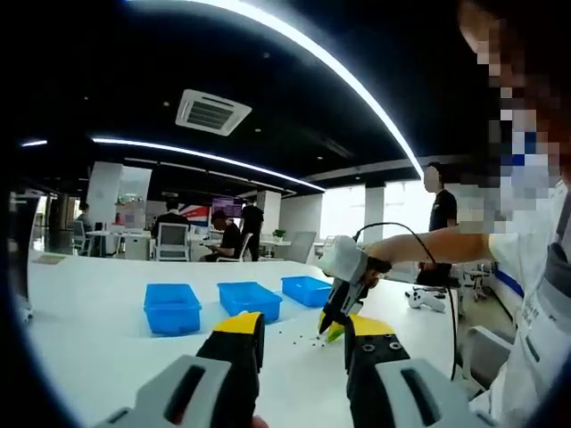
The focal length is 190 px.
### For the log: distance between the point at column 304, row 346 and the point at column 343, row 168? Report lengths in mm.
4263 mm.

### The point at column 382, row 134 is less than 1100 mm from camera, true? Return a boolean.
False

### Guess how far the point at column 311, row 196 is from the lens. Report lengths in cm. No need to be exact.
531 cm.

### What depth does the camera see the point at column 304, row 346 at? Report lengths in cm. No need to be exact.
31 cm.

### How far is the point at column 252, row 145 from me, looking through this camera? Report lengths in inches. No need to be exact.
126 in.

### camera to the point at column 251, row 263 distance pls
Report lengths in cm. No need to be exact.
117 cm.

